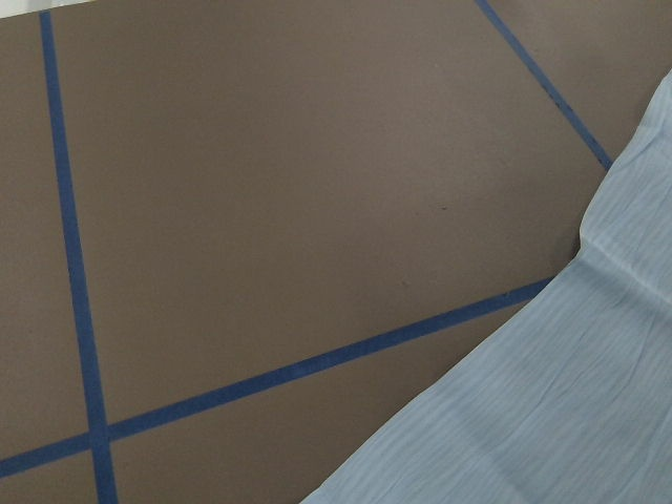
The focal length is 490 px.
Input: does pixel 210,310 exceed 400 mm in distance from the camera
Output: Nope
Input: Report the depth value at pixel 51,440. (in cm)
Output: Approx. 27.9 cm
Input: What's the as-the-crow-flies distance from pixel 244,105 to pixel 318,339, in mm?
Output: Approx. 211 mm
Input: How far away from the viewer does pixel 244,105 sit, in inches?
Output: Approx. 15.9 in
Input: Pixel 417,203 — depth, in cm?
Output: Approx. 36.4 cm
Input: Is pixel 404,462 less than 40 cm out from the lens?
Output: Yep
